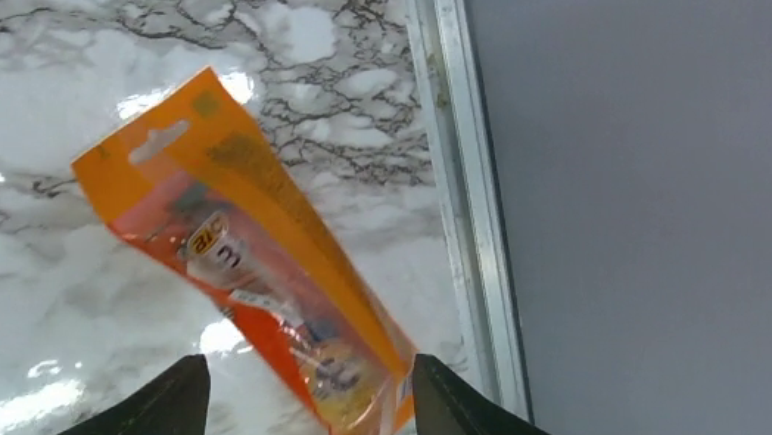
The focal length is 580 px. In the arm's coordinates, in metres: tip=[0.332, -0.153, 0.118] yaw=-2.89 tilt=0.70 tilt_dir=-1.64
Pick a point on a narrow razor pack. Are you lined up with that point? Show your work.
Narrow razor pack: pixel (255, 282)
Where the gripper would land if lowered straight down: (263, 300)
Offset right in the picture ~ -0.004 m
Offset up in the picture ~ 0.008 m
Picture right, in the arm's axes = (cos(yaw), sin(yaw)) = (cos(-2.89), sin(-2.89)) = (-0.969, -0.249)
Picture up, in the arm's axes = (-sin(yaw), cos(yaw)) = (0.249, -0.969)
Move = offset right * picture right + offset up * picture up = -0.004 * (-0.969, -0.249) + 0.008 * (0.249, -0.969) = (0.006, -0.007) m
Target = tip + move = (0.332, -0.153) + (0.006, -0.007) = (0.338, -0.160) m
Length of the move = sqrt(0.006**2 + (-0.007)**2) = 0.009 m
Lined up (within 0.02 m)? 0.009 < 0.02, so yes
